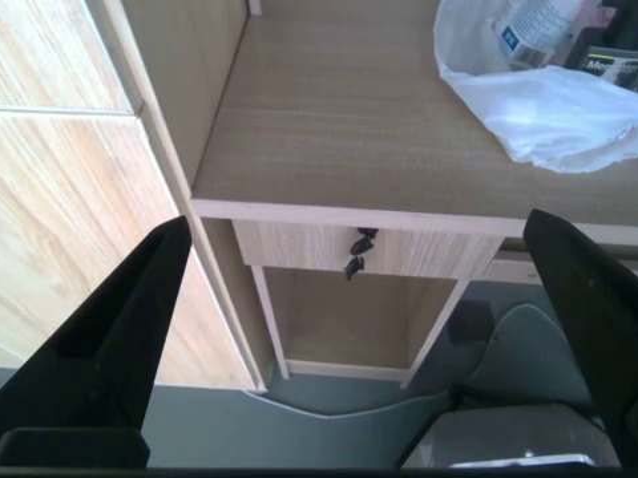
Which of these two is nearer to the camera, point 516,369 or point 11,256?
point 11,256

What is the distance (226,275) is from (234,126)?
0.628ft

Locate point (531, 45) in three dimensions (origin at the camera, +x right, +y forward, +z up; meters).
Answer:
(0.241, 0.504, 0.219)

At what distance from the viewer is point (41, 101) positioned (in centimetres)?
31.1

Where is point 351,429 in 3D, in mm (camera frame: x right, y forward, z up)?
(74, 964, -423)

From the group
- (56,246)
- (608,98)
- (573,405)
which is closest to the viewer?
(608,98)

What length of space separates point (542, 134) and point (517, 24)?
18.8 cm

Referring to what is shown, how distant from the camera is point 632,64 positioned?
0.40m

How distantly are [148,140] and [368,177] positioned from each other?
20.4 centimetres

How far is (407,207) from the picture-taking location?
0.41 m

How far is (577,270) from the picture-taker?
10.3 centimetres

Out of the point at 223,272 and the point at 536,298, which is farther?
the point at 536,298

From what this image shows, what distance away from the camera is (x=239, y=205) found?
0.42 m

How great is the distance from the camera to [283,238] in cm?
48.3

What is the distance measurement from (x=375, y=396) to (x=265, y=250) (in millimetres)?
633

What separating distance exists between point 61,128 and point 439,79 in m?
0.40

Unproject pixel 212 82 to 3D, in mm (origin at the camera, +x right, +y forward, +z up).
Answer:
(-111, 463, 162)

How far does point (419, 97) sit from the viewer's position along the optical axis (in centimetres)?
50.4

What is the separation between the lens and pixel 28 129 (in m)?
0.33

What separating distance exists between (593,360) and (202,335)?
631 millimetres

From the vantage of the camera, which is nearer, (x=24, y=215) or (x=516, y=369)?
(x=24, y=215)

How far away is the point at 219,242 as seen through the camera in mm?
514

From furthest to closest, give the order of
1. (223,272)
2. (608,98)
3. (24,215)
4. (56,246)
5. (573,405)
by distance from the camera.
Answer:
(573,405)
(223,272)
(56,246)
(24,215)
(608,98)
